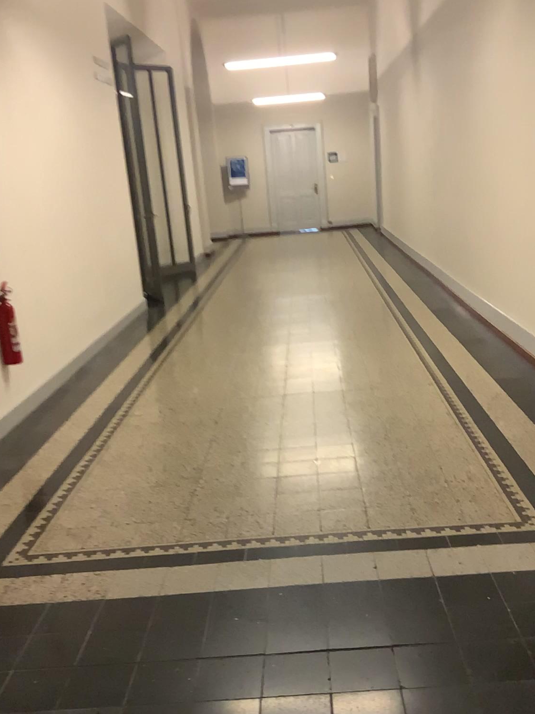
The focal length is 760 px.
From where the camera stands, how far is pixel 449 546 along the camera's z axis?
9.69ft

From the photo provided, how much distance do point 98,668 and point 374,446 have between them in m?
2.06

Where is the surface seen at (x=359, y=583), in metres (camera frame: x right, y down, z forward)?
(0.34, 0.83, 2.78)

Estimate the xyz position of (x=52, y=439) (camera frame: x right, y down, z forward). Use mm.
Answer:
(-1307, 504, 4672)

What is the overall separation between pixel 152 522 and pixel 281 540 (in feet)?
2.06

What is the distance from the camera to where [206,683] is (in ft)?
7.52

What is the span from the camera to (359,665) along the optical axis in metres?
2.30

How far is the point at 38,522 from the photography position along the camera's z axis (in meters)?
3.52

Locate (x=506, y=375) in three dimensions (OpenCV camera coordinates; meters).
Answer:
(1.57, 0.12, 4.94)

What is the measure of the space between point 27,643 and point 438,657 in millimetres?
1357

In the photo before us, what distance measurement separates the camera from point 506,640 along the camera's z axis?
2340 millimetres

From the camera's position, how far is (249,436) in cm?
436

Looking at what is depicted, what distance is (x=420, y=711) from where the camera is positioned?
2.07 m

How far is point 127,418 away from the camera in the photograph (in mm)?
4894

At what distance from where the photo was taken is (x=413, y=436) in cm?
420
